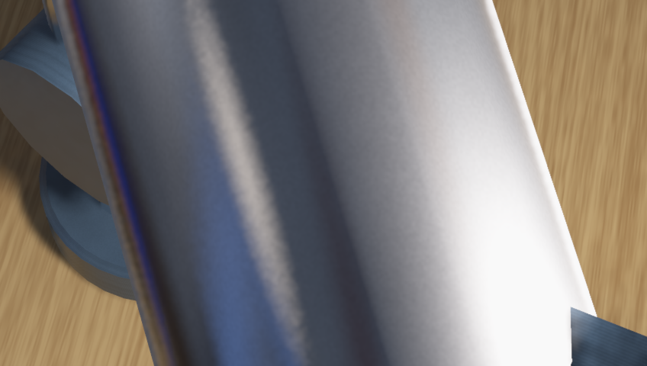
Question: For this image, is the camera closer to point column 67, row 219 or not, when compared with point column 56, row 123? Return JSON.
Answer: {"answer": false}

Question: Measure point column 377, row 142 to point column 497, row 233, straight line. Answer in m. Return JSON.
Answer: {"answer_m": 0.023}

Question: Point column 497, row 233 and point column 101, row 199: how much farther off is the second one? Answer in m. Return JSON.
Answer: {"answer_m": 0.470}

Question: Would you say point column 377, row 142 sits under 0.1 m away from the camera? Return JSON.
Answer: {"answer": false}

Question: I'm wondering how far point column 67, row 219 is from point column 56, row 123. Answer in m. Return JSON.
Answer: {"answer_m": 0.112}

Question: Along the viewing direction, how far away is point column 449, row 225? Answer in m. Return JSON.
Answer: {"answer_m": 0.224}

